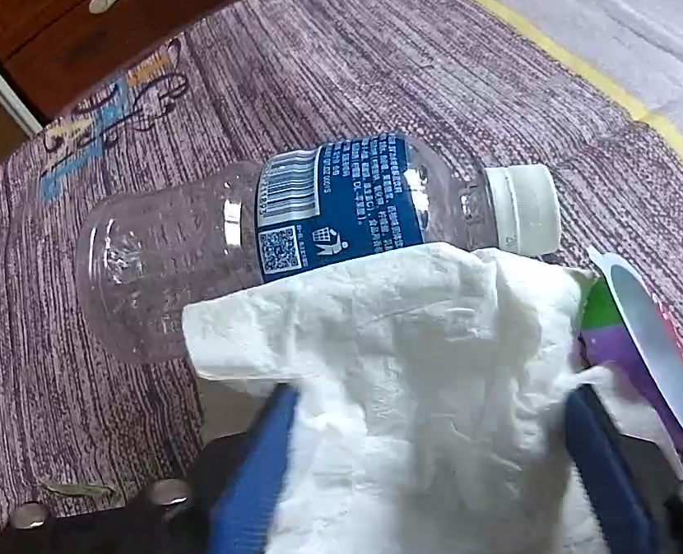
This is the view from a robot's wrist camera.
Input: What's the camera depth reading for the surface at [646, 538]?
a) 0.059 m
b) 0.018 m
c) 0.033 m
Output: a
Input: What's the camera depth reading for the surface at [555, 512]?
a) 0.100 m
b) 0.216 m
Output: a
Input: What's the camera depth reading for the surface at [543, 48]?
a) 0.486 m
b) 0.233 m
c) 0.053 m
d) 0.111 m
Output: b
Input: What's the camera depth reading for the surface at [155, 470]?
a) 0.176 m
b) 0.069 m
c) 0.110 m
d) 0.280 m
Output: a
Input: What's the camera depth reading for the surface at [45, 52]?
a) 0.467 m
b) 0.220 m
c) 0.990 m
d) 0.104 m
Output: c
